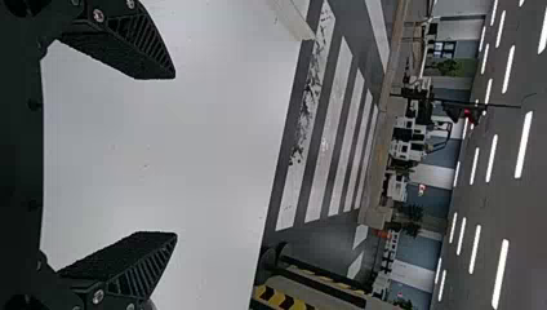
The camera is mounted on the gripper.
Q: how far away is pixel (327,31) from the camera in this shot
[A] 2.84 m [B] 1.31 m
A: A
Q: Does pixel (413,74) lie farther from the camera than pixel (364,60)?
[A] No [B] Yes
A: B
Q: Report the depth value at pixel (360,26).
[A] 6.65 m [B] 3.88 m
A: B
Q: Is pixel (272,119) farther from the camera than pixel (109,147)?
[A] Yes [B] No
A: A
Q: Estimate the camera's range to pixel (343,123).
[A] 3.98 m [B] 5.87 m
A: A
